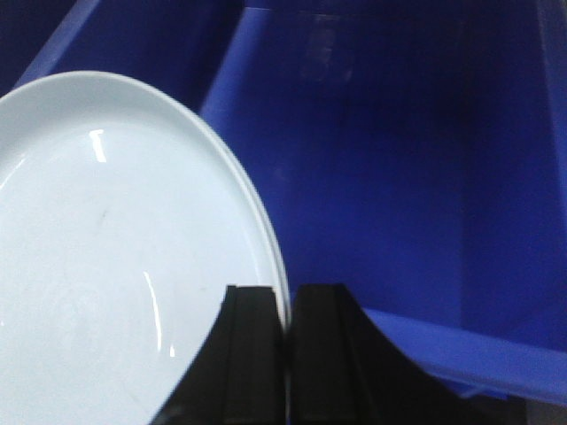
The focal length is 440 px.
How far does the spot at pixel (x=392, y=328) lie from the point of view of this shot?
~7.9 in

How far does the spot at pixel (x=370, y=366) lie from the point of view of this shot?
~3.1 in

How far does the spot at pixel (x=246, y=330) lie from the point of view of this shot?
~3.7 in

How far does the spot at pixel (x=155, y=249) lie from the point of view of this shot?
~5.9 in

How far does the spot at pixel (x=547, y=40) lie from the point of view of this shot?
~11.7 in

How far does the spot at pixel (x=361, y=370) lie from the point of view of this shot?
~3.0 in

